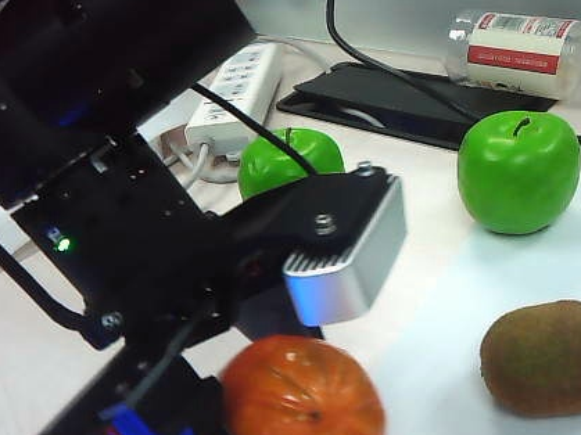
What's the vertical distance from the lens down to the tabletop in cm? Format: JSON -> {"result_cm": 28.2}
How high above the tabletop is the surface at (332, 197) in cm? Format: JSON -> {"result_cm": 16.6}
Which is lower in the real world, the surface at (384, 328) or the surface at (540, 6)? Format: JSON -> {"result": "surface at (384, 328)"}
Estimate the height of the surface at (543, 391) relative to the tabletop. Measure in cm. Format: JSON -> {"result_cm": 3.2}
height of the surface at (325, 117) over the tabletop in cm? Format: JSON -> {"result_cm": 0.0}
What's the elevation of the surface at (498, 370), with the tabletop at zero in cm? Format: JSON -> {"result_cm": 3.6}
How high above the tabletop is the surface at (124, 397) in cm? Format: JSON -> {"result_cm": 13.9}
